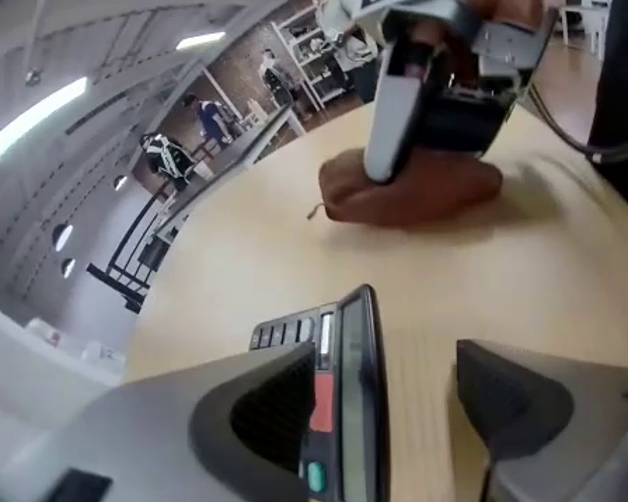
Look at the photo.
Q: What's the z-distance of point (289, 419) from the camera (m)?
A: 0.071 meters.
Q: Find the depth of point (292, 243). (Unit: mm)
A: 247 millimeters.
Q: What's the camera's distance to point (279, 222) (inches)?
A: 11.4 inches.
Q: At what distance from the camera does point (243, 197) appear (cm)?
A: 44.4 centimeters.
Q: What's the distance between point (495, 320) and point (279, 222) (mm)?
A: 262 millimeters.
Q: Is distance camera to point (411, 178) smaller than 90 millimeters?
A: No.
